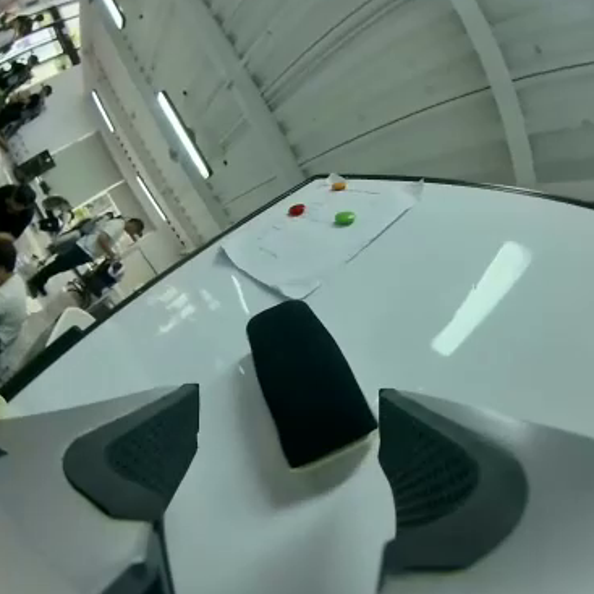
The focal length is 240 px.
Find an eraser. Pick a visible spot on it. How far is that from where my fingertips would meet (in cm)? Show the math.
Where the fingertips would meet: pixel (268, 381), depth ≈ 10.7 cm
Eraser: pixel (311, 381), depth ≈ 12.9 cm
Forward = object depth - fingertip depth = 12.9 - 10.7 = 2.2 cm
Right of the fingertips ≈ 2.2 cm
Down from the fingertips ≈ 1.1 cm
Straight-line distance = √(forward² + right² + down²) = √(2.2² + 2.2² + 1.1²) = 3.3 cm
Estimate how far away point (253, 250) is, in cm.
34.9
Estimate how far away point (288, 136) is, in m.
2.047
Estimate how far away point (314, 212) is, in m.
0.396
